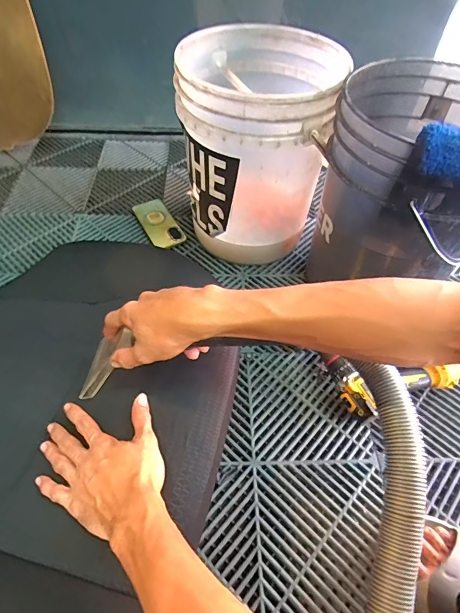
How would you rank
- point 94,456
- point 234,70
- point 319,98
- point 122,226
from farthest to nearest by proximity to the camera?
point 122,226 → point 234,70 → point 319,98 → point 94,456

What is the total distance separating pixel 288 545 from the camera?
51.9cm

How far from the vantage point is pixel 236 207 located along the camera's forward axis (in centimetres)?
70.7

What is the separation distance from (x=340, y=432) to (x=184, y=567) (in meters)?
0.397

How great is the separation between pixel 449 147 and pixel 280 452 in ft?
1.575

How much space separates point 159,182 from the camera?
3.273 feet

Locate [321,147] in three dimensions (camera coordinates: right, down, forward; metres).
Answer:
(0.151, -0.264, 0.613)

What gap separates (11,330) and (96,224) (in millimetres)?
372

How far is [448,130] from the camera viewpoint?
407 millimetres

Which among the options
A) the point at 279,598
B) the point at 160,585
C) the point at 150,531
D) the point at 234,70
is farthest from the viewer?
the point at 234,70

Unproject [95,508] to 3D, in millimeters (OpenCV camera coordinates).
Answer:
(-134, 201, 369)

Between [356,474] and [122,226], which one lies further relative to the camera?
[122,226]

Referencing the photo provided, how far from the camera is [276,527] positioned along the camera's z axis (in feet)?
1.745

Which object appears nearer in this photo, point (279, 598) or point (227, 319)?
point (227, 319)

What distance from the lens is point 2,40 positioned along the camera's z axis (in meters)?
0.839

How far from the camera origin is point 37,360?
566mm

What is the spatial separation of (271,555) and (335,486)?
135 millimetres

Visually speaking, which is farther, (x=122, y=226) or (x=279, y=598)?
(x=122, y=226)

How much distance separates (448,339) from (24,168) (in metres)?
1.105

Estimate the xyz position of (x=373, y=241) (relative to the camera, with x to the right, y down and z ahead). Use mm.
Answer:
(227, -103, 588)

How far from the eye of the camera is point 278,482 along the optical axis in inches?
22.51

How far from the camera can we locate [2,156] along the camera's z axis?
1038mm

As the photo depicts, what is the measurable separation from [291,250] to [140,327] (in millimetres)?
545
